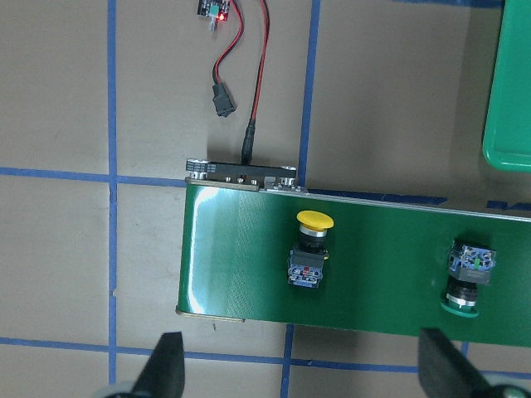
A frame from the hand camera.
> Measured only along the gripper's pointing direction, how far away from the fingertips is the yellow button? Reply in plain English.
The approach depth from the fingertips to the yellow button is about 24.8 cm.
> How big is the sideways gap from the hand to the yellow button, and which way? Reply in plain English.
The arm's lateral step to align the jaws with the yellow button is 3.4 cm right.
